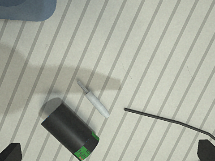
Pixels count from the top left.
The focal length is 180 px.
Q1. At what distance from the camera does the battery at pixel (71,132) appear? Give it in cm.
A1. 19.7cm

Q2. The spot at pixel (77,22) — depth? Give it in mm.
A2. 213mm

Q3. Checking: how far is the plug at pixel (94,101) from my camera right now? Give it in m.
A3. 0.215m

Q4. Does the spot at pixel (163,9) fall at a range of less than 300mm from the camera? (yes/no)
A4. Yes

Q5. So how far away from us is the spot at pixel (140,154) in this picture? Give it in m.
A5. 0.235m

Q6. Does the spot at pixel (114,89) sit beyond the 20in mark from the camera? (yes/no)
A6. No

